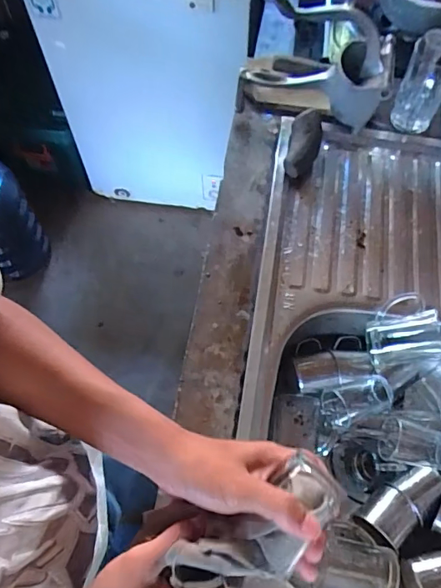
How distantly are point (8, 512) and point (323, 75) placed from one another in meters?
0.757

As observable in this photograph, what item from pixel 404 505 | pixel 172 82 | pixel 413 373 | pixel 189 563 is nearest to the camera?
pixel 189 563

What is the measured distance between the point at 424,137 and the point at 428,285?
298 millimetres

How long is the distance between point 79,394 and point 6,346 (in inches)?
2.91

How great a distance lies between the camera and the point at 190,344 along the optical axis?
629mm

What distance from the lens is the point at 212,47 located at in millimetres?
1274

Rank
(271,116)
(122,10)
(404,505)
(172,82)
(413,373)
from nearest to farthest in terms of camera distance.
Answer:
(404,505)
(413,373)
(271,116)
(122,10)
(172,82)

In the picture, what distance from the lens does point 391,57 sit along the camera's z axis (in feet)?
2.540

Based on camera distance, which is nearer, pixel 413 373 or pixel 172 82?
pixel 413 373

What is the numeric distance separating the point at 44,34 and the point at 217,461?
1.408 metres

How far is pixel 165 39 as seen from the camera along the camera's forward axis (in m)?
1.337

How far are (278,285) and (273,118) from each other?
1.120 ft

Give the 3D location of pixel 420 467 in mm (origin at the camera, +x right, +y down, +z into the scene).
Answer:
(268, 233, 612)

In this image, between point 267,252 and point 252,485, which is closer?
point 252,485

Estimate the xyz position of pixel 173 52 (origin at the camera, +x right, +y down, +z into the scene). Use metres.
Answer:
(-0.128, -0.657, 1.367)

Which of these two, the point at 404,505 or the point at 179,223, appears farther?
the point at 179,223

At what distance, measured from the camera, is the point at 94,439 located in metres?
0.386

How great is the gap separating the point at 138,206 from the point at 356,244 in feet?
4.196

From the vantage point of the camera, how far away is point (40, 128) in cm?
172.2

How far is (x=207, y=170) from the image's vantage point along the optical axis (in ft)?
5.824

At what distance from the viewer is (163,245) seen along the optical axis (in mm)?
1782

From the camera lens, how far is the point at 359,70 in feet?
2.493

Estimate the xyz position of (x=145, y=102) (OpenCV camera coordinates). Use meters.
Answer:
(-0.247, -0.624, 1.619)
